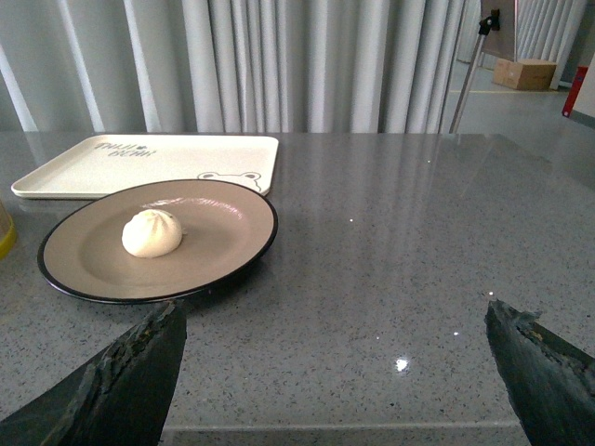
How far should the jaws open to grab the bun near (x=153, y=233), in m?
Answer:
Roughly 0.06 m.
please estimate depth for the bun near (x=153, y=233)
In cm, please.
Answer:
It's 36 cm away.
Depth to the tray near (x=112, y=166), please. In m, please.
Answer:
Roughly 0.63 m from the viewpoint.
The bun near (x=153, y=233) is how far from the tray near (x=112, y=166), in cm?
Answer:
Looks like 34 cm.
